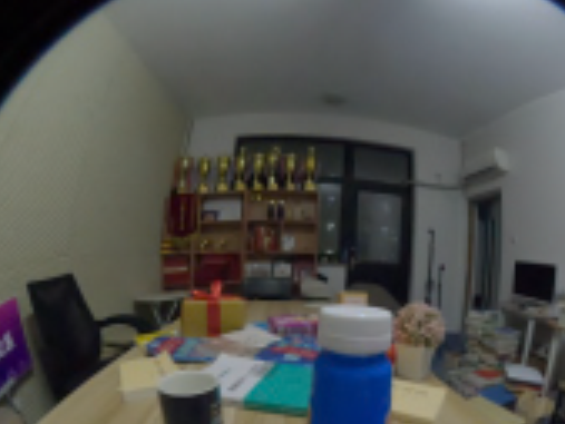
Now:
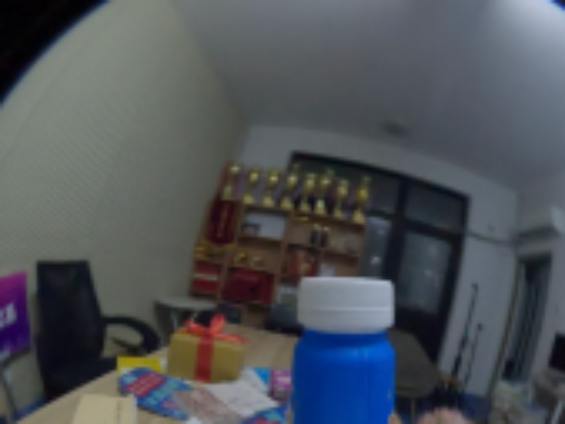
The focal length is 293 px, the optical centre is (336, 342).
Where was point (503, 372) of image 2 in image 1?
[471, 304]
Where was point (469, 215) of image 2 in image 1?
[415, 167]
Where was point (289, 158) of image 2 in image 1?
[234, 143]
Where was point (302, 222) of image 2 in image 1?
[258, 200]
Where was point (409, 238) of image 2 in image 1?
[361, 198]
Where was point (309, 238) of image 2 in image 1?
[267, 214]
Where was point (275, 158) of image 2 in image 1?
[222, 145]
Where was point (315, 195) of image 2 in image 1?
[266, 173]
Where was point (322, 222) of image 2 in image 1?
[276, 196]
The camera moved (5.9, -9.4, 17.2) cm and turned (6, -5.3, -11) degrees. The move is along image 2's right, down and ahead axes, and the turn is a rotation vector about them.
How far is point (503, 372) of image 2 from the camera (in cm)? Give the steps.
In image 1: (471, 304)
Lens distortion: too large to triangulate
Depth by eye ~ 349.7 cm
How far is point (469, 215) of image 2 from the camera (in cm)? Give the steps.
In image 1: (415, 167)
Lens distortion: too large to triangulate
Depth by eye ~ 324.2 cm
